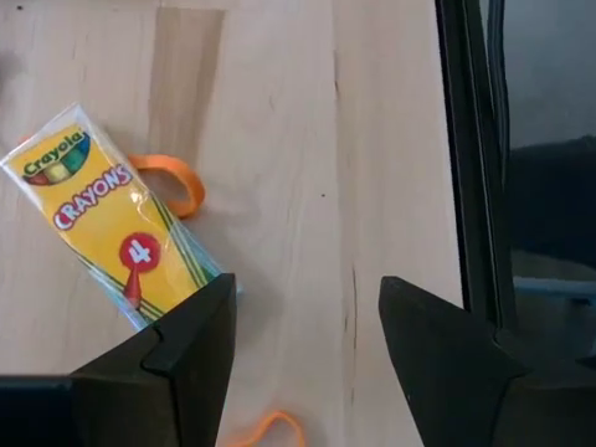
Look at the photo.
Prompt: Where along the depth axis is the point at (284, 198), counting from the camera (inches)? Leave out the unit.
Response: 6.7

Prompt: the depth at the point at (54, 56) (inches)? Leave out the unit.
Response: 6.7

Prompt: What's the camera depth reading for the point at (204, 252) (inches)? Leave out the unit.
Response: 5.9

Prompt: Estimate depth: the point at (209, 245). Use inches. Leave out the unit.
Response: 6.4

